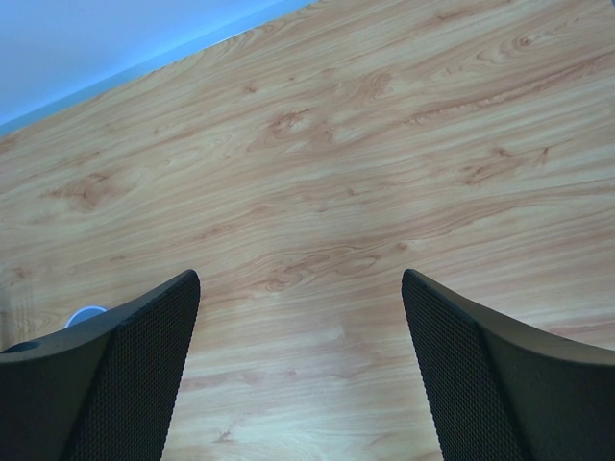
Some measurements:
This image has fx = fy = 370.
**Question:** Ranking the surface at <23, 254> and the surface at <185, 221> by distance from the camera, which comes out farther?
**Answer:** surface at <23, 254>

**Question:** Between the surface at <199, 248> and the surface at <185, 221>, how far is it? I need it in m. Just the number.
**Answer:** 0.042

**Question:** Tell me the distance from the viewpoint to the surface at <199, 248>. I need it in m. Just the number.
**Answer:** 0.468

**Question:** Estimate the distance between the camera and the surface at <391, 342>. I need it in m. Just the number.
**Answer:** 0.383

